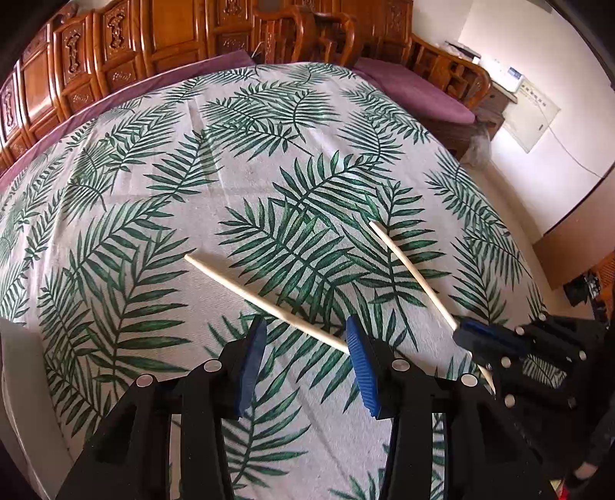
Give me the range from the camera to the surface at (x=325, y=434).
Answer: Approximately 0.11 m.
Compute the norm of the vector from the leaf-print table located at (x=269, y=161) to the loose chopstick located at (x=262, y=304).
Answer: Around 0.13 m.
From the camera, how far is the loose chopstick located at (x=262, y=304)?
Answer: The depth is 0.14 m.
